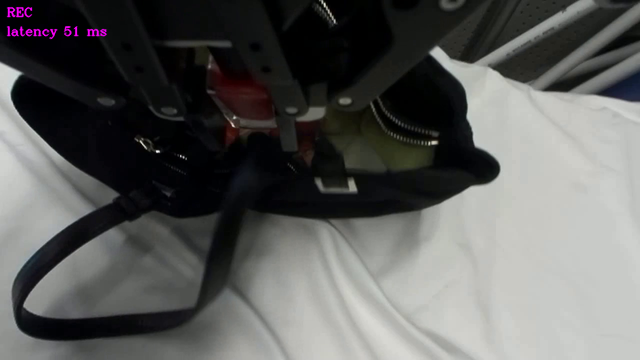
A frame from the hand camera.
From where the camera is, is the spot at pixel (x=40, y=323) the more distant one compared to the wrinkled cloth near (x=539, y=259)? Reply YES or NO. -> NO
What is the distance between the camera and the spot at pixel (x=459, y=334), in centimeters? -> 30.6 cm
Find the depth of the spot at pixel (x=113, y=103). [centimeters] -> 12.2 cm
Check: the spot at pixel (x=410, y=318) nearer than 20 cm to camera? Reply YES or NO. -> NO
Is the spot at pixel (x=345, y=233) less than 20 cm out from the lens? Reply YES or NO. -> NO
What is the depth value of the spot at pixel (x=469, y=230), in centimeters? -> 34.7 cm
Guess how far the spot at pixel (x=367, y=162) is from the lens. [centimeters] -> 31.2 cm
